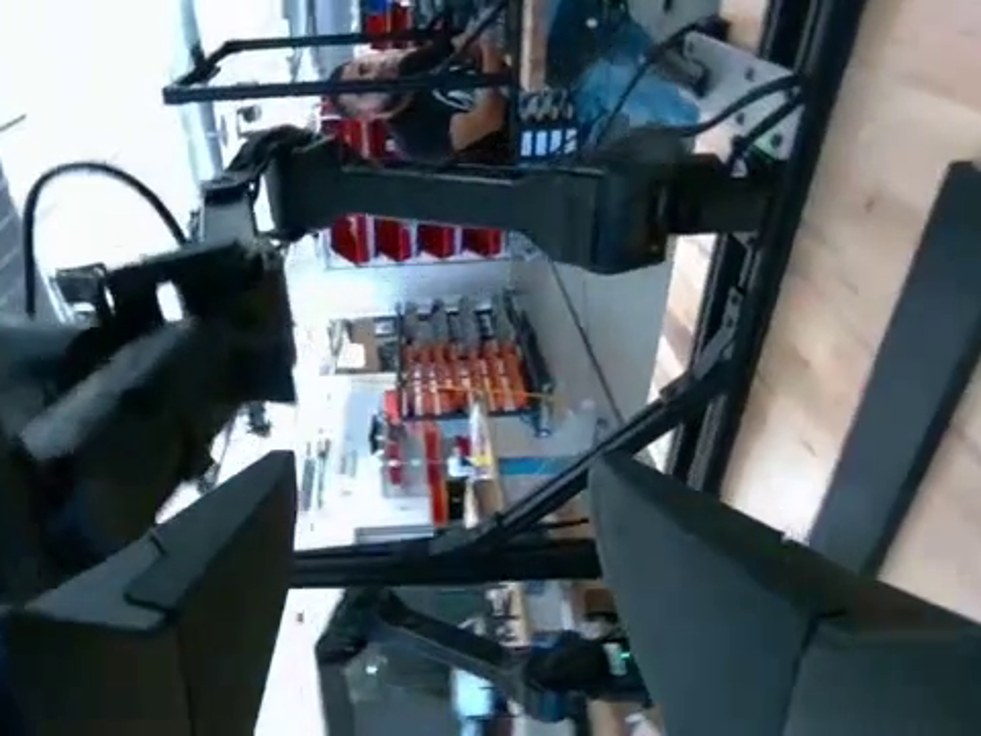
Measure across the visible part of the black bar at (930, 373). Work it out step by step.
Real size ~ 4.8 cm
Endpoints: (880, 351), (964, 388)
Size in the image = sqrt((964 - 880)**2 + (388 - 351)**2) = 92 px
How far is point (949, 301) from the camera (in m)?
0.31
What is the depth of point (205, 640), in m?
0.06
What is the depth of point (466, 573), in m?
0.65
